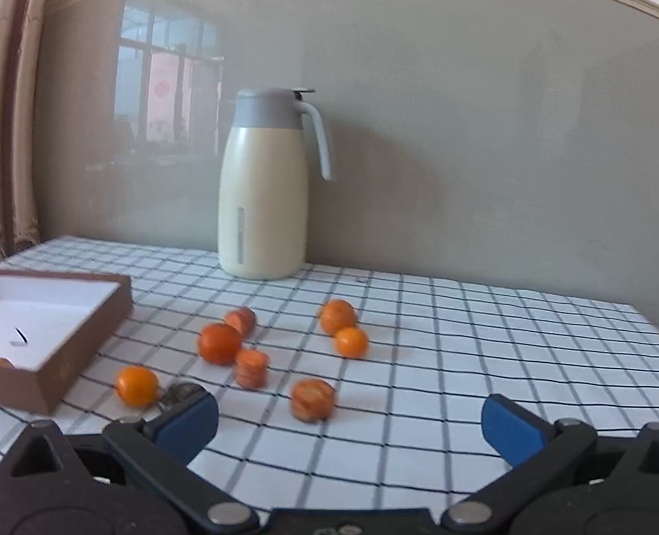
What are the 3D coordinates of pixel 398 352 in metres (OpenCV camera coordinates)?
(0.072, 0.089, 0.420)

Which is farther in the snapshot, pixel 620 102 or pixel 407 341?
pixel 620 102

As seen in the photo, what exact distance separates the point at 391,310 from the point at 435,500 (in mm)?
310

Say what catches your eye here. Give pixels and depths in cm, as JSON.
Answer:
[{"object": "open box", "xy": [86, 333], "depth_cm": 34.3}, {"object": "checked counter", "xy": [470, 366], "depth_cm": 39.7}]

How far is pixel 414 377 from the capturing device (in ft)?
1.24

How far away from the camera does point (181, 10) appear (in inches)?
24.42

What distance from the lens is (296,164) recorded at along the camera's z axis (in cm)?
56.3

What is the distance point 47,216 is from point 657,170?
4.157 feet

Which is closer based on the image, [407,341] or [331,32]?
[407,341]

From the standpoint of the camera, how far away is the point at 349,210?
0.67m

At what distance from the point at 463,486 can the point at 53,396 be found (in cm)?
33.1

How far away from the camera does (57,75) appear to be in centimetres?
69.8

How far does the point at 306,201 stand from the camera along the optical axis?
0.60 metres

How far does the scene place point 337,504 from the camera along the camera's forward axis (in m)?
0.23

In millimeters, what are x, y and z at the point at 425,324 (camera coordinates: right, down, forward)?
(119, 70, 491)

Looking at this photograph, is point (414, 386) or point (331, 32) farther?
point (331, 32)

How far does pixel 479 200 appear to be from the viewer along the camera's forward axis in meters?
0.62

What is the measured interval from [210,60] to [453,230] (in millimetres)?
516
